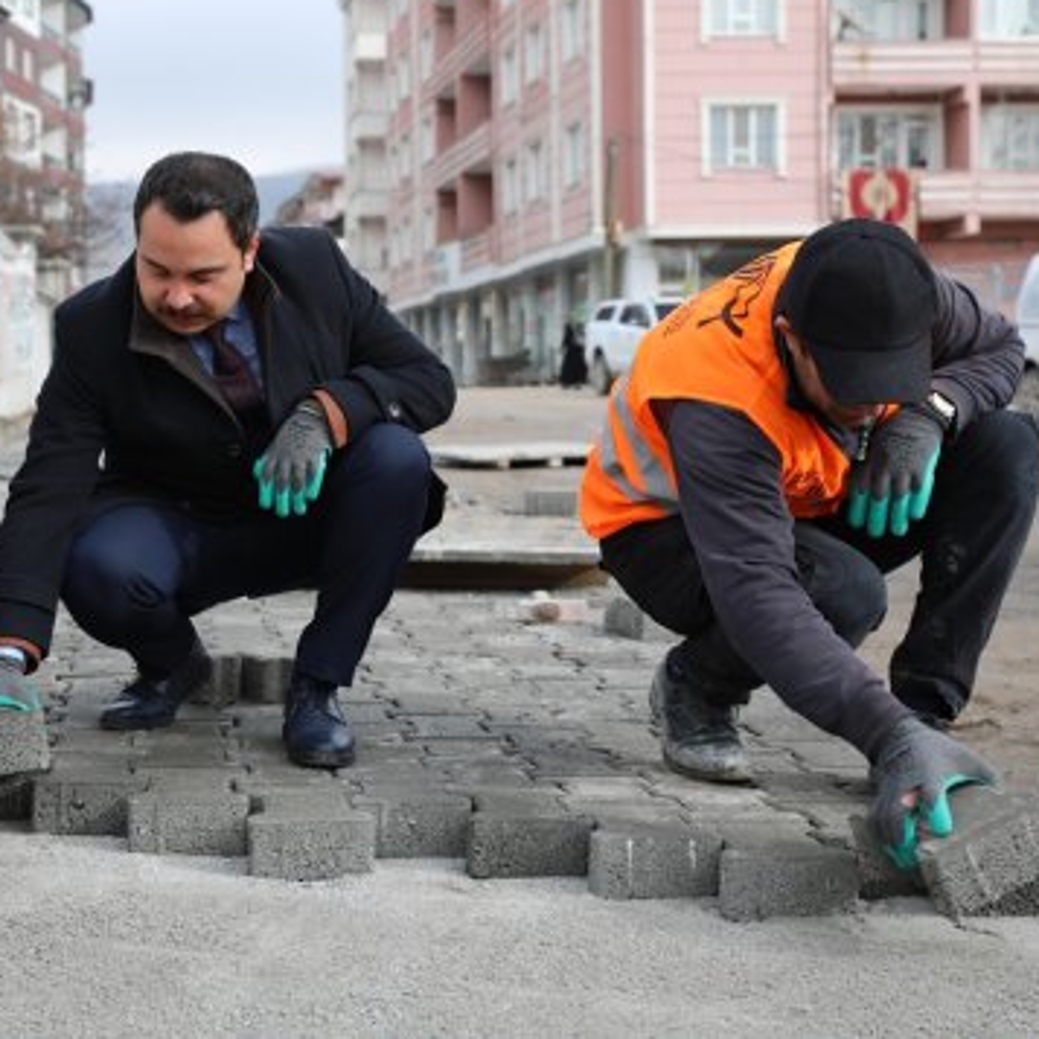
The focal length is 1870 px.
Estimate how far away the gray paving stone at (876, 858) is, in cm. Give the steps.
Endpoints: (863, 814), (878, 899)
Real span ≈ 14.1 cm
Span in pixels = √((878 − 863)² + (899 − 814)²) = 86 px
Distance from the camera = focal length × real span ÷ span in pixels = 1870 × 14.1 ÷ 86 = 306.6 cm
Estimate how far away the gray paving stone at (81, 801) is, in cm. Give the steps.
Endpoints: (33, 787), (146, 787)
Real span ≈ 20.5 cm
Span in pixels = 146 − 33 = 113 px
Distance from the camera = focal length × real span ÷ span in pixels = 1870 × 20.5 ÷ 113 = 339.2 cm
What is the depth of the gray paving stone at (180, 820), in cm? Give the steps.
Endpoints: (125, 811), (249, 814)
Real span ≈ 21.7 cm
Span in pixels = √((249 − 125)² + (814 − 811)²) = 124 px
Distance from the camera = focal length × real span ÷ span in pixels = 1870 × 21.7 ÷ 124 = 327.2 cm
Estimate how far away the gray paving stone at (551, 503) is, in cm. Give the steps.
Endpoints: (518, 509), (577, 509)
Real span ≈ 26.4 cm
Span in pixels = 577 − 518 = 59 px
Distance from the camera = focal length × real span ÷ span in pixels = 1870 × 26.4 ÷ 59 = 836.7 cm
